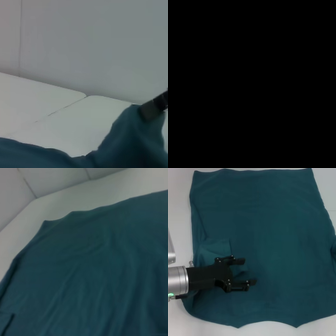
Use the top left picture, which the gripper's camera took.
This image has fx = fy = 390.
* **sensor-to-fabric at x=130, y=149 distance:** 0.495 metres
* **Euclidean distance the fabric at x=130, y=149 to point x=35, y=40:** 0.504 metres
* **true distance the grey panelled wall at x=67, y=9 to point x=32, y=114:** 0.283 metres
